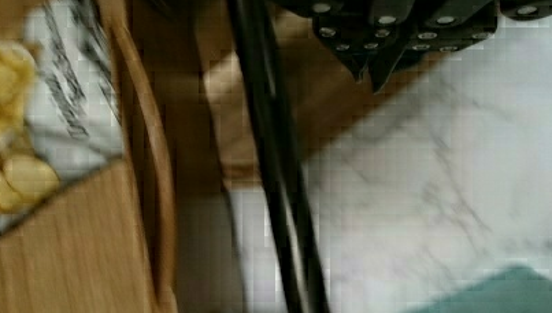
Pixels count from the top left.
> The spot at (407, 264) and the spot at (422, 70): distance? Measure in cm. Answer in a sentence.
The segment joining the spot at (407, 264) and the spot at (422, 70) has a length of 12.7 cm.
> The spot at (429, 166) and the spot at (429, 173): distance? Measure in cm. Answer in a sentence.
The segment joining the spot at (429, 166) and the spot at (429, 173) has a length of 0.4 cm.
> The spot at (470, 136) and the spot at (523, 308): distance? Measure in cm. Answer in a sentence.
The segment joining the spot at (470, 136) and the spot at (523, 308) has a length of 10.7 cm.
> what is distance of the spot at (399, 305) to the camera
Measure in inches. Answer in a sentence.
The spot at (399, 305) sits 10.8 in from the camera.
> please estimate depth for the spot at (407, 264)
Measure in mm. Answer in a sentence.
Measured from the camera, the spot at (407, 264) is 275 mm away.
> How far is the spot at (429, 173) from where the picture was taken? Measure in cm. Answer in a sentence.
The spot at (429, 173) has a depth from the camera of 27.5 cm.
